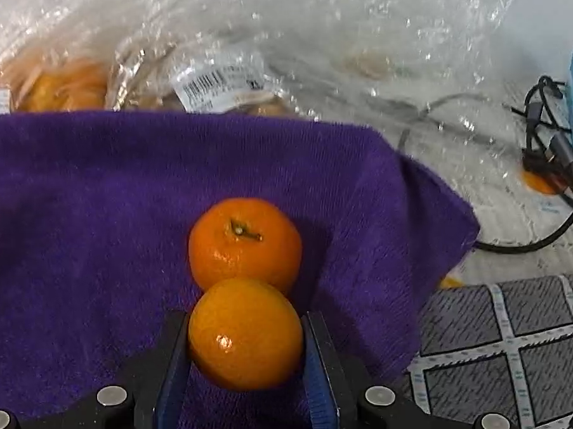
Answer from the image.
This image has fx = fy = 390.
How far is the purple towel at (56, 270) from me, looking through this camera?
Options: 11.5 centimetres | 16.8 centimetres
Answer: 16.8 centimetres
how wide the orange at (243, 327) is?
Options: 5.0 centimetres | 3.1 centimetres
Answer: 3.1 centimetres
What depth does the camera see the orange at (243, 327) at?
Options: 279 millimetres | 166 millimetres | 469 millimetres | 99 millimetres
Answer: 99 millimetres
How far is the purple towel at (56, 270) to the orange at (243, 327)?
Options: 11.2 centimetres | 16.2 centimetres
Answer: 11.2 centimetres
